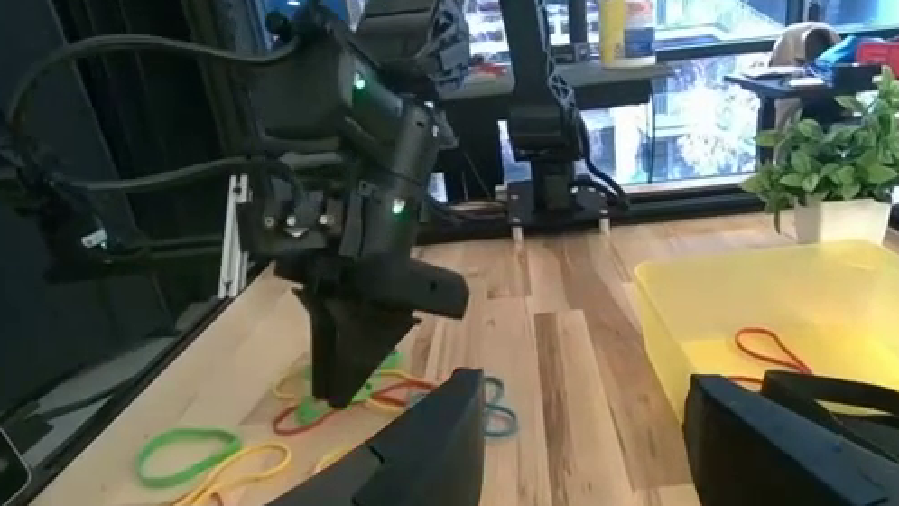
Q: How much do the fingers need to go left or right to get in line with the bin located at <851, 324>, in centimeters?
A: Close to 23.5 centimeters right.
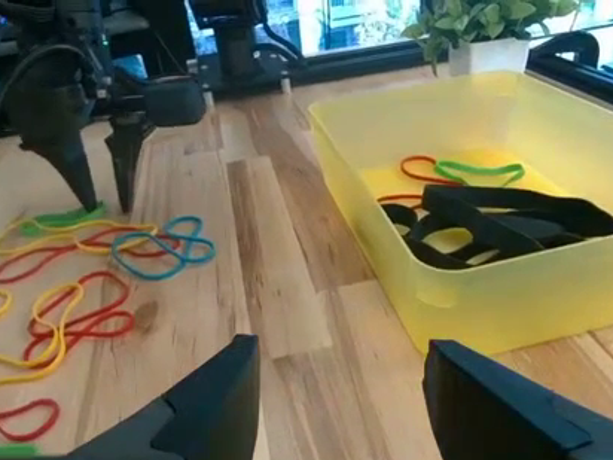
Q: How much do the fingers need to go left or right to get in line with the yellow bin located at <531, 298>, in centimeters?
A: Close to 9.6 centimeters right.
